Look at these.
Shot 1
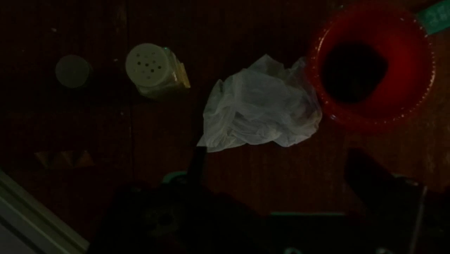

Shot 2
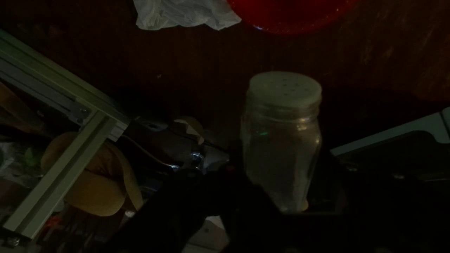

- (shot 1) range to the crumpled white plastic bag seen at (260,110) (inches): 13
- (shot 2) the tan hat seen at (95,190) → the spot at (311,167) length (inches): 24
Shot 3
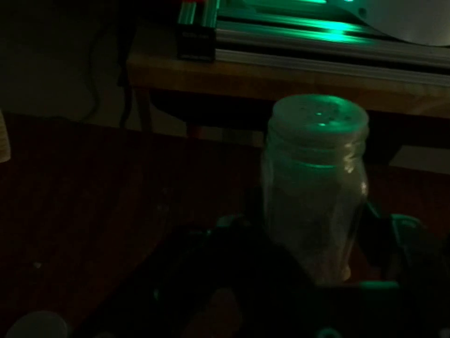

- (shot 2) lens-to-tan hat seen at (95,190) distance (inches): 24
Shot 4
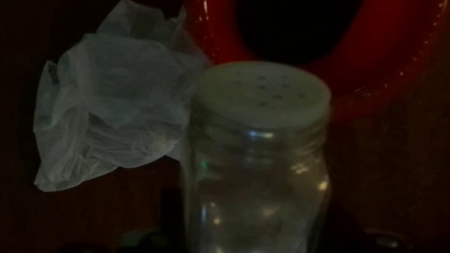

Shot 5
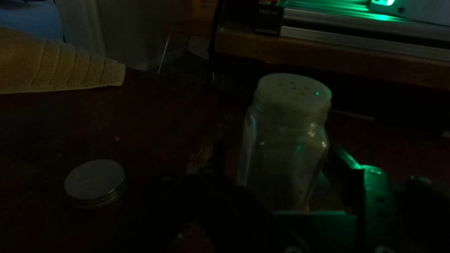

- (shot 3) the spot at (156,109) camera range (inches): 17
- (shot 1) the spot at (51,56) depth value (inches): 13
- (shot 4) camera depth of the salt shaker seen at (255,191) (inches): 6
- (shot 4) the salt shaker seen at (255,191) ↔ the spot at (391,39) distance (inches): 8
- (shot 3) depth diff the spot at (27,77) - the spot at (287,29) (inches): 47
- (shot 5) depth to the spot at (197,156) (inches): 10
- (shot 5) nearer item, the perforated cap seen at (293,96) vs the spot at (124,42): perforated cap seen at (293,96)
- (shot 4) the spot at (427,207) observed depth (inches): 15
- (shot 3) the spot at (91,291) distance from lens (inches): 11
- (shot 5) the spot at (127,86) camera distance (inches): 14
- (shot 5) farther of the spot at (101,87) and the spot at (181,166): spot at (101,87)
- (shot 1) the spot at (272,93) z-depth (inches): 13
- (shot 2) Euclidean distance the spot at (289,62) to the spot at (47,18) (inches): 15
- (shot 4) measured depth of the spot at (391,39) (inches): 13
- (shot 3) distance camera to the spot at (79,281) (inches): 11
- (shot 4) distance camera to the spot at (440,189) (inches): 15
